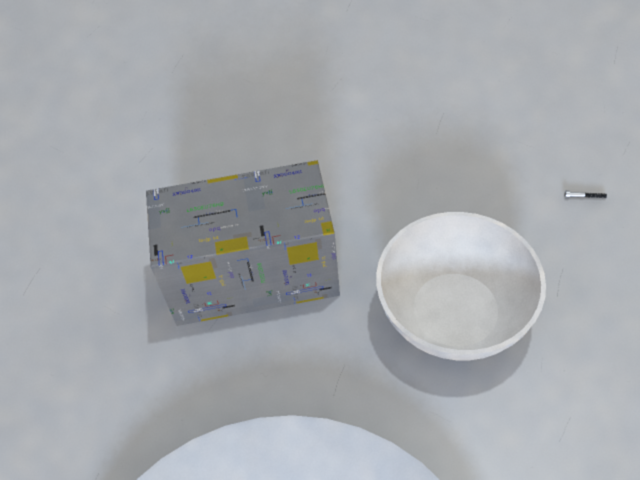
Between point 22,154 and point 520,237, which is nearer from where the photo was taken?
point 520,237

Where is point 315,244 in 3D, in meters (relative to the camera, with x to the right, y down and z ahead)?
(-0.003, 0.003, 0.513)

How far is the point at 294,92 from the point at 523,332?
0.310 m

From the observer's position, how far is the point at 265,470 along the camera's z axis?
491mm

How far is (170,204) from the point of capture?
0.529 meters

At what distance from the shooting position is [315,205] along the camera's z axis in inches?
20.48

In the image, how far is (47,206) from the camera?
63.7 centimetres

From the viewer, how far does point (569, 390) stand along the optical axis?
52.0 centimetres

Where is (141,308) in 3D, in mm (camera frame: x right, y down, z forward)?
(-130, 50, 577)

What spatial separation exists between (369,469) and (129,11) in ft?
1.673

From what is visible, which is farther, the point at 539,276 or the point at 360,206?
the point at 360,206

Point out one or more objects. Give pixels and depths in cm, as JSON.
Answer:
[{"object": "bowl", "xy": [460, 285], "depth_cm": 56.6}]

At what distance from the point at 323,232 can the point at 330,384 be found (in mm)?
105

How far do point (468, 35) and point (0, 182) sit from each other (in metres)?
0.427

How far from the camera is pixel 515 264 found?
1.794 ft

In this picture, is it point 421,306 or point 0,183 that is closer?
point 421,306

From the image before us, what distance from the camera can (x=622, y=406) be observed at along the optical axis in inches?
20.12

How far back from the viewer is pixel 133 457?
51.3 cm
